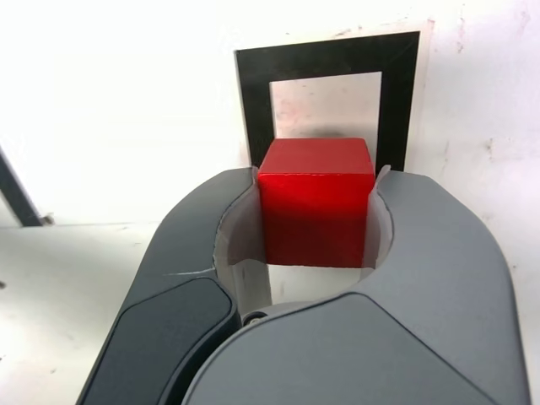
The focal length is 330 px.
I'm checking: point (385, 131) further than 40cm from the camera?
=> No.
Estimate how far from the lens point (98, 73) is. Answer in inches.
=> 7.5in.
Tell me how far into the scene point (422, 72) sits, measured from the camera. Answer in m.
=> 0.178m.
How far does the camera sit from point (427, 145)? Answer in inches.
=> 7.8in.
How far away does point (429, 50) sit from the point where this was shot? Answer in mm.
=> 171mm.
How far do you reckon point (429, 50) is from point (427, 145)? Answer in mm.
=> 54mm.
